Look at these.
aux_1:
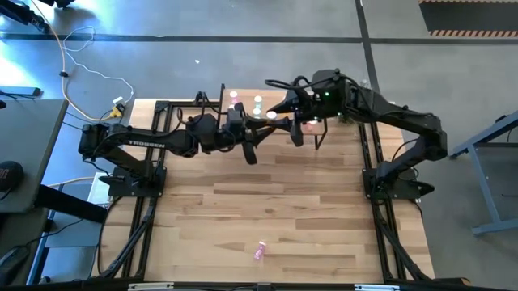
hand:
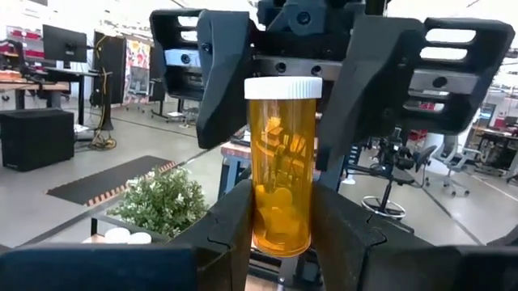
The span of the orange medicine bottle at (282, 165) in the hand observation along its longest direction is 6.2 centimeters.
